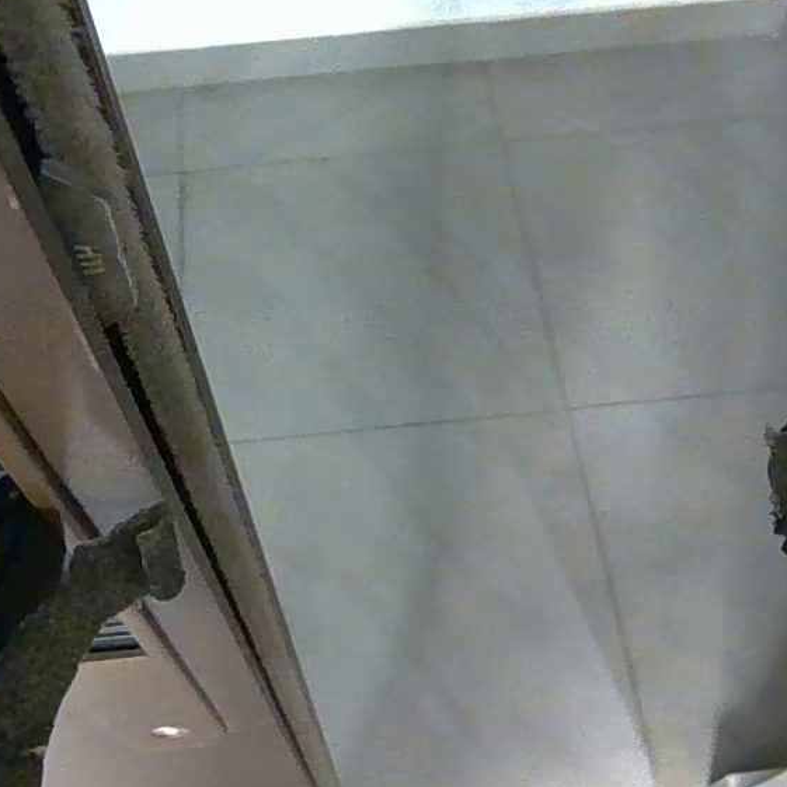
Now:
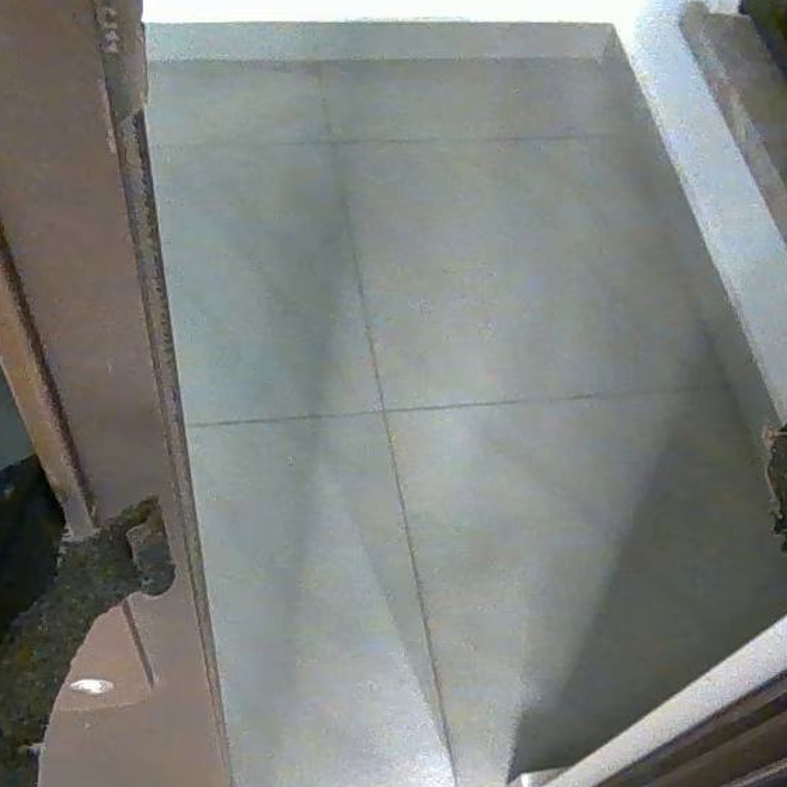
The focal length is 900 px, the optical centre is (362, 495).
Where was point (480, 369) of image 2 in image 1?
[664, 363]
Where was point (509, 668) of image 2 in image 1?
[707, 667]
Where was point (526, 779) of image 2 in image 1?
[733, 780]
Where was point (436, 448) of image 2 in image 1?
[622, 444]
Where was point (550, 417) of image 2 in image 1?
[739, 409]
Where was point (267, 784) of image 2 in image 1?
[466, 779]
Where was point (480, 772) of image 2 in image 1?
[680, 772]
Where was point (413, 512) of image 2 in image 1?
[600, 510]
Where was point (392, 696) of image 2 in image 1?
[587, 694]
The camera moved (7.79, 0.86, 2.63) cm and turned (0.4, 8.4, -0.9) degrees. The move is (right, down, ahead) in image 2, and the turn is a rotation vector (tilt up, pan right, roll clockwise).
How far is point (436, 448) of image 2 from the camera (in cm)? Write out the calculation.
Match in image 1: (622, 444)
Lens distortion: small
With the camera's turn undone = (622, 444) rotated by (-0.4, -8.4, 0.9) degrees = (485, 455)
Disparity in x = 485 - 436 = 49 px
Pixels from centre = 485 - 362 = 123 px
Depth = (focal length * move right - pixels from centre * move ahead) / disparity = (900 * 7.79 - 123 * 2.63) / 49 = (7011 - 323.49) / 49 = 6687.51 / 49 = 136.5 cm
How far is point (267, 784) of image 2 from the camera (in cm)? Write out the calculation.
Match in image 1: (466, 779)
Lens distortion: small
With the camera's turn undone = (466, 779) rotated by (-0.4, -8.4, 0.9) degrees = (329, 785)
Disparity in x = 329 - 267 = 62 px
Pixels from centre = 329 - 362 = -33 px
Depth = (focal length * move right - pixels from centre * move ahead) / disparity = (900 * 7.79 - (-33) * 2.63) / 62 = (7011 - (-86.79)) / 62 = 7097.79 / 62 = 114.5 cm
